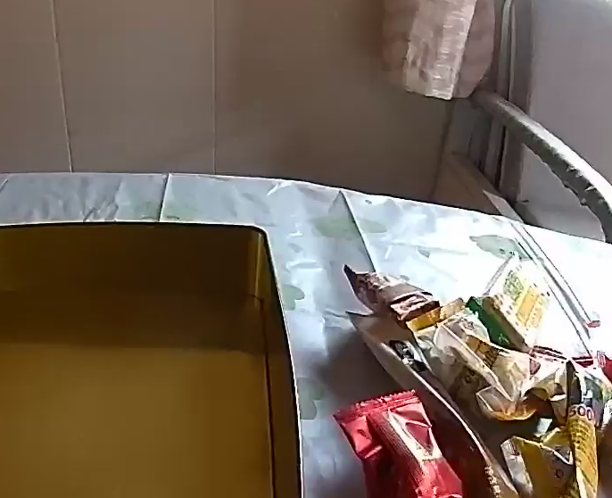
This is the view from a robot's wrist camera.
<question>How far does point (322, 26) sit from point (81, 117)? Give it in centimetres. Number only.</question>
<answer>65.9</answer>
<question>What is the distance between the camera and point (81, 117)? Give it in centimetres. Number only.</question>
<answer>133.5</answer>
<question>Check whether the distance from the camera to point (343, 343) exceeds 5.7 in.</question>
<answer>yep</answer>
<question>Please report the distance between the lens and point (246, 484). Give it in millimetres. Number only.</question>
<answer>239</answer>
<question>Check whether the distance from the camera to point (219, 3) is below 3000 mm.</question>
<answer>yep</answer>
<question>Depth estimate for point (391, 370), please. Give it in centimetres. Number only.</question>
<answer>30.4</answer>
